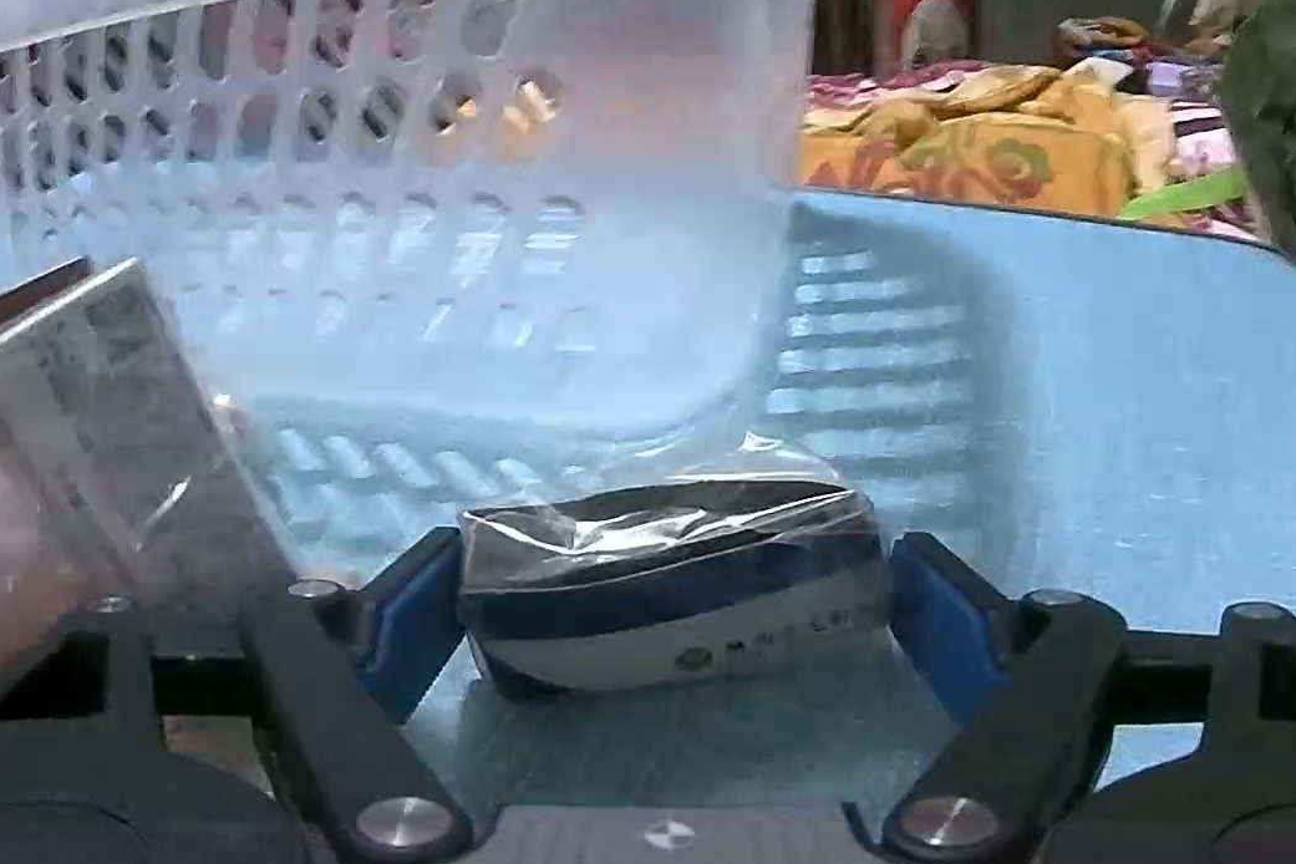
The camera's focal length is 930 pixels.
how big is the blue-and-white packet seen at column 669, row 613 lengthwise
57 mm
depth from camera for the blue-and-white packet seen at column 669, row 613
120 mm
